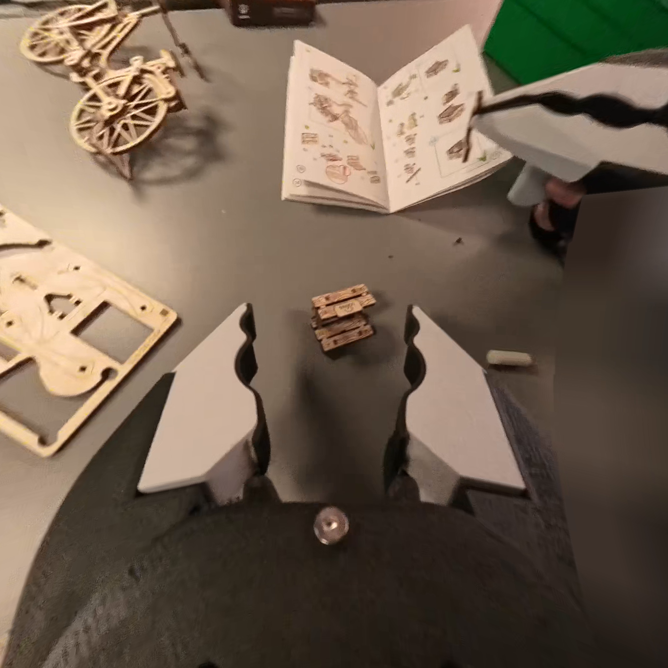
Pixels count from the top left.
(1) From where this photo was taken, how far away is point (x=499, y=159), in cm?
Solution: 20.3cm
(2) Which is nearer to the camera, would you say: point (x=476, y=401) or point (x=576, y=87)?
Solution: point (x=476, y=401)
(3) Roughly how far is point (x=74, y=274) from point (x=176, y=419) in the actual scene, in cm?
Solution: 15.7cm
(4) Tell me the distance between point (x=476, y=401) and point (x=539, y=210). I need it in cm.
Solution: 22.1cm
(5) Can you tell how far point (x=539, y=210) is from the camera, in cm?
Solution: 22.2cm
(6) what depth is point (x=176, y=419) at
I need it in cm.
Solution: 7.4cm
